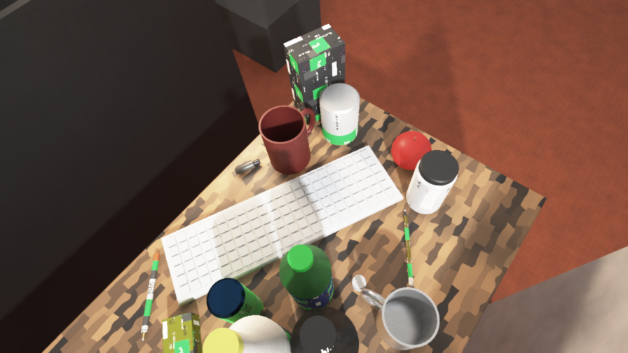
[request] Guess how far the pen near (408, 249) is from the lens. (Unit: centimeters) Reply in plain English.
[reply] I'd estimate 61.2 centimetres.
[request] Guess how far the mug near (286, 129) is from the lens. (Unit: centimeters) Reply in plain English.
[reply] I'd estimate 70.9 centimetres.
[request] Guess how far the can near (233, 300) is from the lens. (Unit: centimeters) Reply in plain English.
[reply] I'd estimate 47.0 centimetres.
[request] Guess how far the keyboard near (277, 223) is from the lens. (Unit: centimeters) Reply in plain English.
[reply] I'd estimate 64.2 centimetres.
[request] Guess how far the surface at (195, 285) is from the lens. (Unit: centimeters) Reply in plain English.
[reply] I'd estimate 60.0 centimetres.
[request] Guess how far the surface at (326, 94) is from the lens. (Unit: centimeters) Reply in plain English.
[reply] I'd estimate 65.5 centimetres.
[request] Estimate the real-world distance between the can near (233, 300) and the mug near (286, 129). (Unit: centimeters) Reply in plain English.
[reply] Close to 35.6 centimetres.
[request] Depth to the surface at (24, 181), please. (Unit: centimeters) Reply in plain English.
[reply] Somewhere near 75.9 centimetres.
